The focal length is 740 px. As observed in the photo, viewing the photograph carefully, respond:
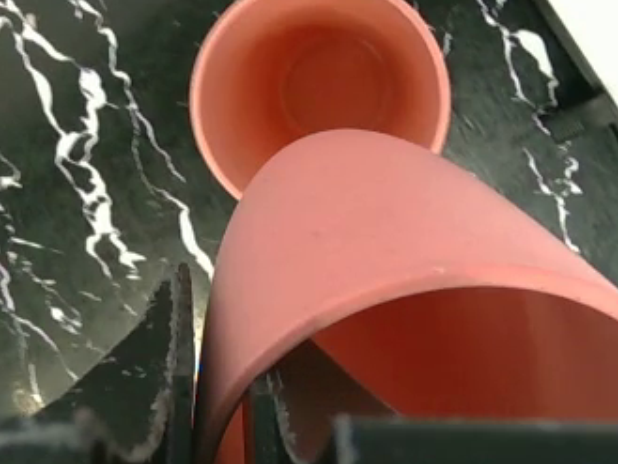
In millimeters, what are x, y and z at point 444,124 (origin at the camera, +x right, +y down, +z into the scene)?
(43, -35, 244)

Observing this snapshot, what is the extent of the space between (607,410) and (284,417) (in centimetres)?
7.6

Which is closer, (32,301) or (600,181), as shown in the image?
(600,181)

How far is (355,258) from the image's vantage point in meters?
0.100

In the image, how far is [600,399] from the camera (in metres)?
0.134

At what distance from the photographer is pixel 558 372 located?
14.6 centimetres

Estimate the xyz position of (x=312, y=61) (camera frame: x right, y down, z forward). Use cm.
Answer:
(0.1, -8.3, 35.6)

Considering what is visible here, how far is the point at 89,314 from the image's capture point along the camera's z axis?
41.1 centimetres

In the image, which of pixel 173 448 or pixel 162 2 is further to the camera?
pixel 162 2

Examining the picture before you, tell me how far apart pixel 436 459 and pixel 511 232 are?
79 mm

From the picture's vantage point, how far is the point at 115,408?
8.0 centimetres

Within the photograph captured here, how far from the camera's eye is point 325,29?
324 millimetres

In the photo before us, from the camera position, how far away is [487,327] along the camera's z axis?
16.6 cm

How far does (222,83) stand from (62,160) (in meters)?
0.160

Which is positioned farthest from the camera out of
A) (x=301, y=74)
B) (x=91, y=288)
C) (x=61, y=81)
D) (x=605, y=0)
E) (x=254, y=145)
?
(x=91, y=288)

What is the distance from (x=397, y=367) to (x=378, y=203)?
7.0 cm

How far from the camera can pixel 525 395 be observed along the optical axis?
0.155m

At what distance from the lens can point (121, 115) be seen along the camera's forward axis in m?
0.384

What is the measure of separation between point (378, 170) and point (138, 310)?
11.69 inches

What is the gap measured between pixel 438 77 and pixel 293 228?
0.450 feet

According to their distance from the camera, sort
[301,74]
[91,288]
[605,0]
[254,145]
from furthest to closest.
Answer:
[91,288] > [301,74] > [605,0] > [254,145]

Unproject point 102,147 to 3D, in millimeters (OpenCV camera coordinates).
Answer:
(-112, -46, 389)

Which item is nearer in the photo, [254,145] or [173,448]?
[173,448]
